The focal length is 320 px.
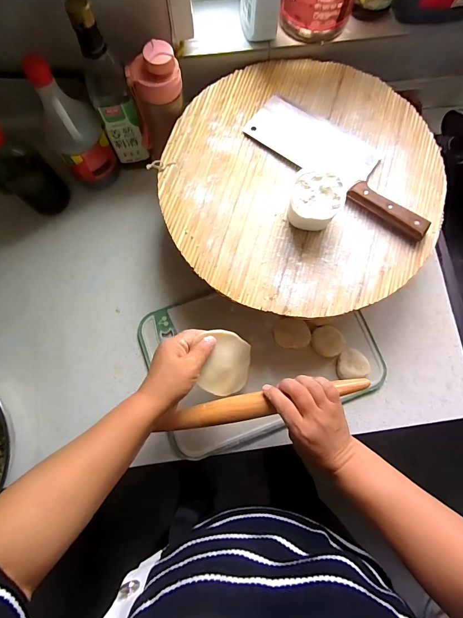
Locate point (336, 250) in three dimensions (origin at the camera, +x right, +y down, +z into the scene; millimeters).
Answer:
(156, -87, 475)

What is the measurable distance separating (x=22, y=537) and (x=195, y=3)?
30.17 inches

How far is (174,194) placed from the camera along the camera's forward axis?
48.2 centimetres

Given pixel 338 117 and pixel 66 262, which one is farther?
pixel 66 262

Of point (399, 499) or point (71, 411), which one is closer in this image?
point (399, 499)

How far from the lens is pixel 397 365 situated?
57.5 centimetres

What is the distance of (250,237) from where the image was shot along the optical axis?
47.5 centimetres

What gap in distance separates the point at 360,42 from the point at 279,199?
1.128 ft

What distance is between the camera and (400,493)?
1.229ft

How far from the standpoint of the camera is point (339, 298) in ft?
1.498

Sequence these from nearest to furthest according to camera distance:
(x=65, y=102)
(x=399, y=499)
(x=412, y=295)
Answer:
(x=399, y=499)
(x=65, y=102)
(x=412, y=295)

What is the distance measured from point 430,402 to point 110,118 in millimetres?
712

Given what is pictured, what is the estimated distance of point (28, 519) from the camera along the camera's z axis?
0.950ft

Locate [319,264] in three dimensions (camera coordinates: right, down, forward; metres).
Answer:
(0.128, -0.065, 0.469)

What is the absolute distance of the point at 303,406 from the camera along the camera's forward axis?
414mm

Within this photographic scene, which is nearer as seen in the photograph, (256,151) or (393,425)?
(256,151)

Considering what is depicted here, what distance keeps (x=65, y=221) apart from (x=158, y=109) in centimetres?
27.4

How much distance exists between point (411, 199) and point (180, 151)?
0.367 meters

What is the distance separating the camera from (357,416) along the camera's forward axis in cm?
55.8

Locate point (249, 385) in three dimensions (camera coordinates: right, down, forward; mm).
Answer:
(32, 130, 555)

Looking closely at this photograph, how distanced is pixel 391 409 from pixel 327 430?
222mm

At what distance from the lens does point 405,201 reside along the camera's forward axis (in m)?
0.495

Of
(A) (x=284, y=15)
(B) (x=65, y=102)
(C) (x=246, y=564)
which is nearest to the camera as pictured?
(C) (x=246, y=564)
